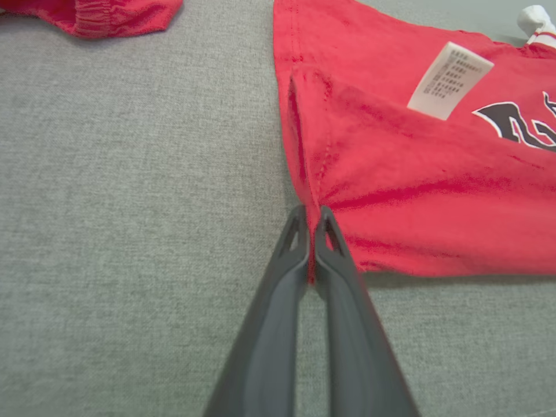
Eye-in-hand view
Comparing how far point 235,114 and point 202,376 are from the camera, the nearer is point 202,376.
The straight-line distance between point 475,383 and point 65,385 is 15.9cm.
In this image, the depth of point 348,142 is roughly 12.8cm.
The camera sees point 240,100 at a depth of 16.1cm.
